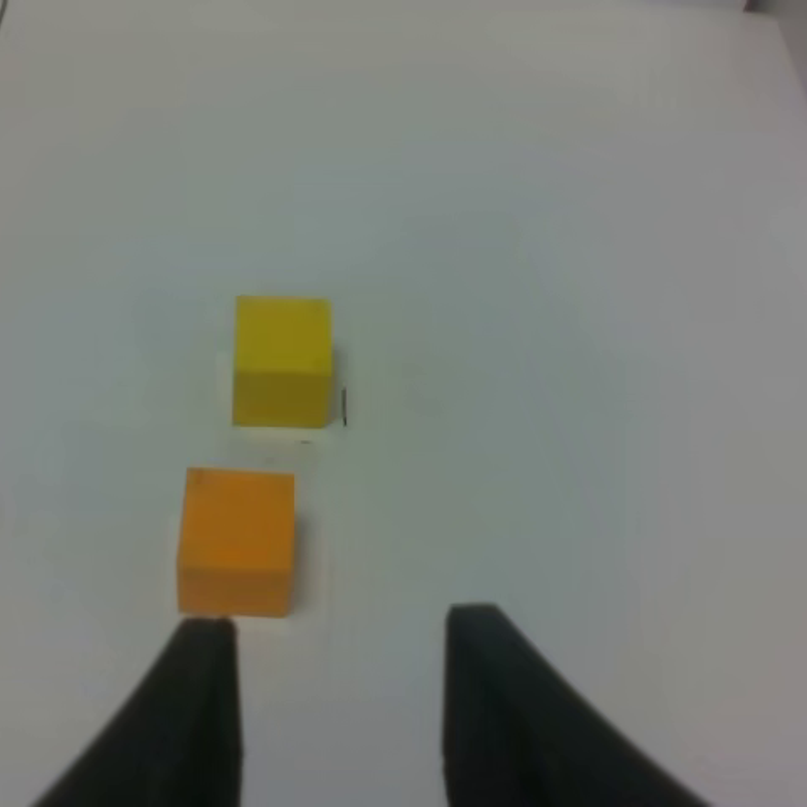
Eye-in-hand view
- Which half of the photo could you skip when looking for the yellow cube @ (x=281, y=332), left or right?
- right
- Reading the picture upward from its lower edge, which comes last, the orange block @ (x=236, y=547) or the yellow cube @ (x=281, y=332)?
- the yellow cube
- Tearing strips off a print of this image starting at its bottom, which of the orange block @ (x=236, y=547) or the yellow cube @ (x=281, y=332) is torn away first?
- the orange block
